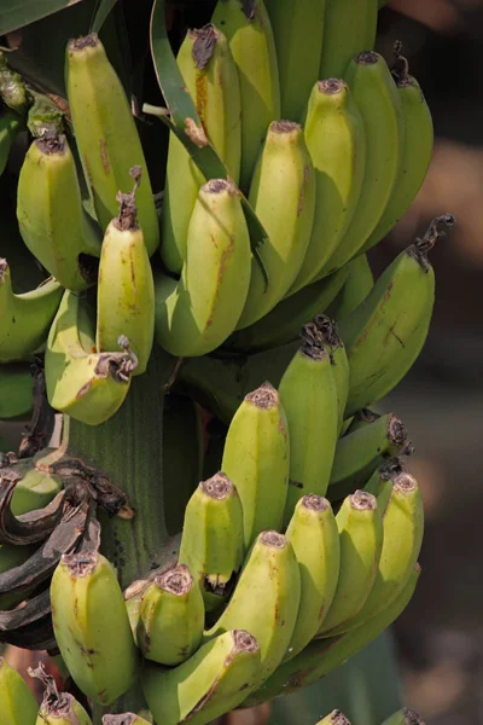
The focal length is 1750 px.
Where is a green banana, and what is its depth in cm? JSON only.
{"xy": [216, 126], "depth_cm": 98.1}
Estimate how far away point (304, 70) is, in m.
1.04
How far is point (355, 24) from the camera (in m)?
1.04
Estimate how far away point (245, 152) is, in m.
1.01
